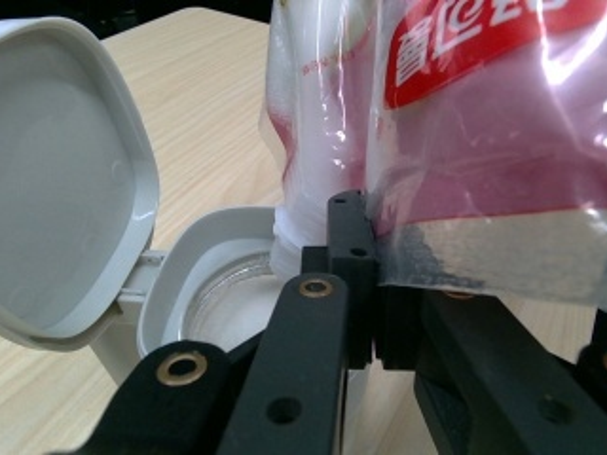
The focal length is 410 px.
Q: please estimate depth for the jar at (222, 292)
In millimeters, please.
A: 169 mm.
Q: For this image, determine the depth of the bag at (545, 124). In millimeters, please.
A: 56 mm.
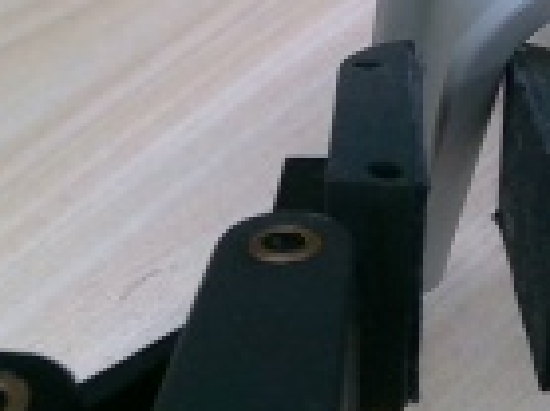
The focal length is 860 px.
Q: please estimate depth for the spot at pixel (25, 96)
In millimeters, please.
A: 201 mm.
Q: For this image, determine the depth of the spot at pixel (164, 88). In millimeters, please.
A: 199 mm.
